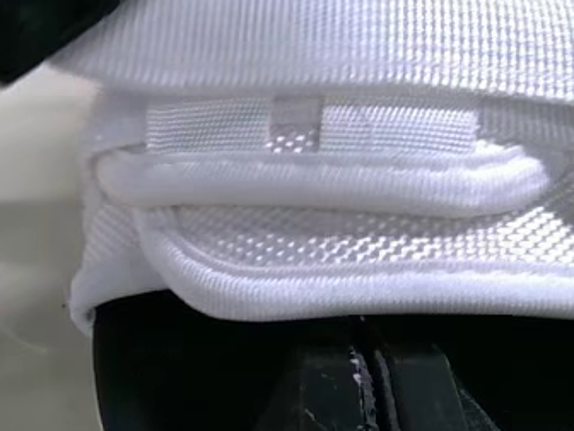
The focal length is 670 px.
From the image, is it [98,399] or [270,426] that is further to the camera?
[98,399]

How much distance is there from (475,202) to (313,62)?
1.11 inches

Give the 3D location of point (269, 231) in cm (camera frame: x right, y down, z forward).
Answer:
(-0.2, 0.2, 9.0)

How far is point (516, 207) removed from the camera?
9.1 centimetres

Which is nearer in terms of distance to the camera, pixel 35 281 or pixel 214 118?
pixel 214 118

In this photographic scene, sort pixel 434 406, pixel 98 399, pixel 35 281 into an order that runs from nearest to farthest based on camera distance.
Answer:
pixel 434 406, pixel 98 399, pixel 35 281

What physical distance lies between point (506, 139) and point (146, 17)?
52mm

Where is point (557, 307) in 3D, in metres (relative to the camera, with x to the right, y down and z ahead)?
(0.034, 0.012, 0.084)

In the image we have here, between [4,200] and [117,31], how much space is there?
9.7 centimetres

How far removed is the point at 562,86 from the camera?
0.297 ft

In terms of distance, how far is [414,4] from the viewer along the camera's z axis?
95 millimetres

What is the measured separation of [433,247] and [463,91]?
21 millimetres

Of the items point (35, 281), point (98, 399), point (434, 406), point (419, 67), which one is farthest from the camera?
point (35, 281)

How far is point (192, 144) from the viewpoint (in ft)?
0.313

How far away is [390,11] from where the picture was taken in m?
0.094

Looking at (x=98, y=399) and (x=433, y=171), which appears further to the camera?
(x=98, y=399)

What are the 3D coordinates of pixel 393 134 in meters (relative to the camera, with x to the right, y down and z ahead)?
(0.014, -0.010, 0.088)

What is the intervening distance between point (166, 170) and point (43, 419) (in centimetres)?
5.8

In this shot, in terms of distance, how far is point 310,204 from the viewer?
0.090 meters

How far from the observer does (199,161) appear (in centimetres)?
9.4

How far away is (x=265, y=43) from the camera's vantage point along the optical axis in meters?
0.094

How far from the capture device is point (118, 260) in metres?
0.108
